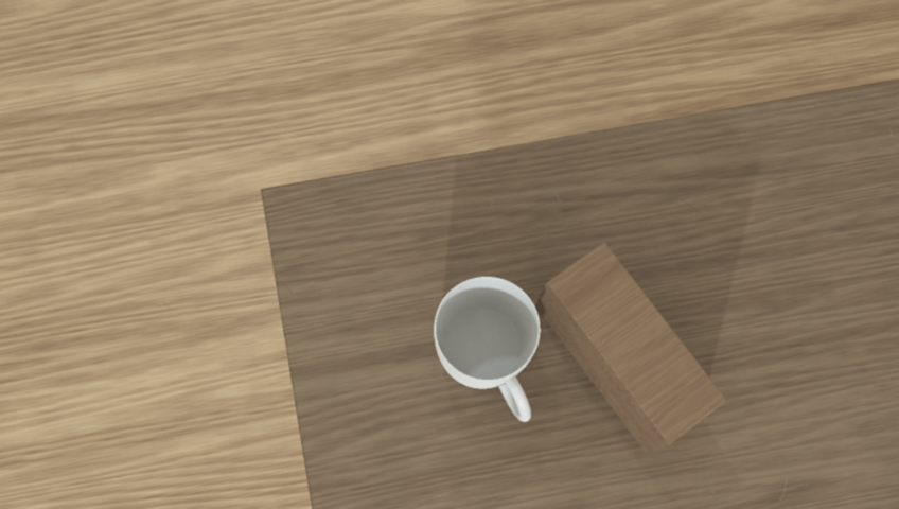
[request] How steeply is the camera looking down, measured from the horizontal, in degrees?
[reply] around 76 deg
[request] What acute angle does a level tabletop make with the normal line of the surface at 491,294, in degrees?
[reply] around 4 deg
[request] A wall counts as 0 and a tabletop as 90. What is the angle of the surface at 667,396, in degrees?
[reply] around 90 deg
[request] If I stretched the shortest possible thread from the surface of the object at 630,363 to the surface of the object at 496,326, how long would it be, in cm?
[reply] around 1.9 centimeters
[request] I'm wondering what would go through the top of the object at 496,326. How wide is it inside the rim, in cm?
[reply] around 8.7 centimeters
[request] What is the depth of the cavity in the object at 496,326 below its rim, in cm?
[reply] around 9.4 centimeters
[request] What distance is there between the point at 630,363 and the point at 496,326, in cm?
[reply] around 15.1 centimeters
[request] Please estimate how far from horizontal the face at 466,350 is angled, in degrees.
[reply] around 0 deg
